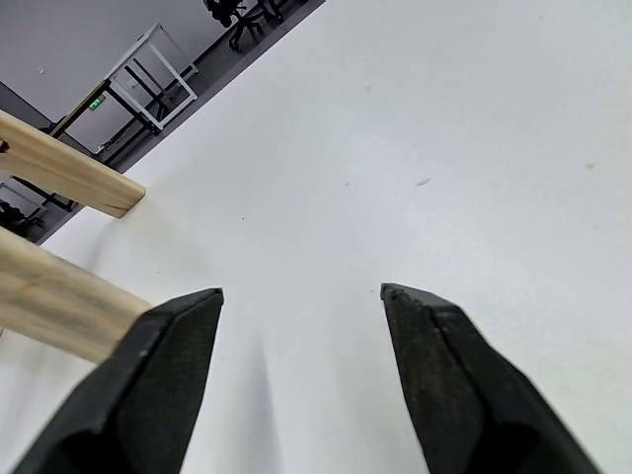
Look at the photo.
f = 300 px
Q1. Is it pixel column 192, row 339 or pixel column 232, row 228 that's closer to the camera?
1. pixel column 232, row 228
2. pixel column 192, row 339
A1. 2. pixel column 192, row 339

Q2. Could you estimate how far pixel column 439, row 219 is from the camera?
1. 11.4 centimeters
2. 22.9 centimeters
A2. 1. 11.4 centimeters

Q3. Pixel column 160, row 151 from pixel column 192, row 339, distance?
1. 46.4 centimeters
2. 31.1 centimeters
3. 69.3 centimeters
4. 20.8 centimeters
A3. 2. 31.1 centimeters

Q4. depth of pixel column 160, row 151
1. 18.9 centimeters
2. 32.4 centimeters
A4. 2. 32.4 centimeters

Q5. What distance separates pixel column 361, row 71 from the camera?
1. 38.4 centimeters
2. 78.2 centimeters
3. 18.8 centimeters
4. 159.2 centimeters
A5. 3. 18.8 centimeters

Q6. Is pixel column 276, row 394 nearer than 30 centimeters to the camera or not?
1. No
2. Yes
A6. 2. Yes

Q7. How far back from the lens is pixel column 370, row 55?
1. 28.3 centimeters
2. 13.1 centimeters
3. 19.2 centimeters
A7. 3. 19.2 centimeters

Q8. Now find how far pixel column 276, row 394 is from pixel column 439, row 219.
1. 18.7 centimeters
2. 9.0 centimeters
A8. 2. 9.0 centimeters

